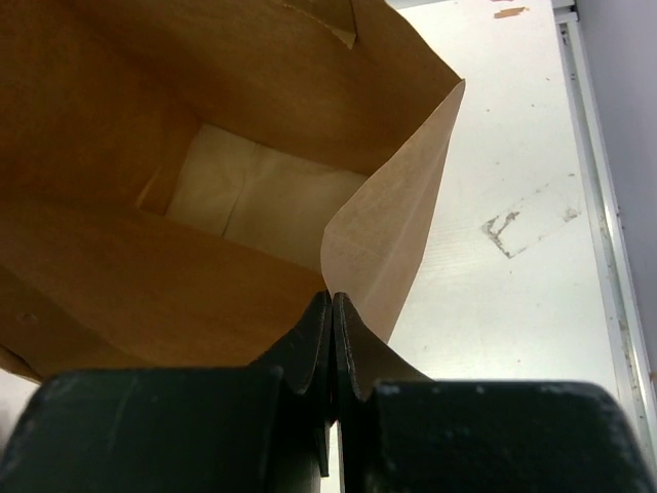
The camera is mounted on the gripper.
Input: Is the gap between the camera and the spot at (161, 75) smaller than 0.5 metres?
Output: yes
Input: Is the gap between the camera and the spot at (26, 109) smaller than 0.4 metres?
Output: yes
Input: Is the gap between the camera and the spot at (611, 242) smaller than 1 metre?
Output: yes
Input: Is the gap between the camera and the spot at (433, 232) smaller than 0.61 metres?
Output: yes
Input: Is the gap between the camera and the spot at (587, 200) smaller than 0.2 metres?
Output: no
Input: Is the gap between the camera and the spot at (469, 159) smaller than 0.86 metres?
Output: yes
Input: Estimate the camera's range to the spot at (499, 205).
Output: 0.413 metres
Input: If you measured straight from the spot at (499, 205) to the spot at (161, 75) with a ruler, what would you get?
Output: 0.331 metres
